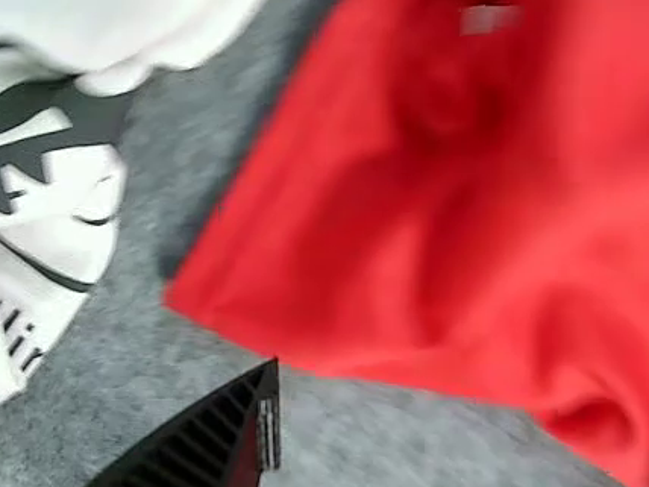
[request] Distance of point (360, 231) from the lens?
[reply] 198 millimetres
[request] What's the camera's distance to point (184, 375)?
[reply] 213 millimetres
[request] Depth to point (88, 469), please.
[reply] 219 millimetres
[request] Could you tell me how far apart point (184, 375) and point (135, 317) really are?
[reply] 24 millimetres
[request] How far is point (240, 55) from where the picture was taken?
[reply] 183 millimetres
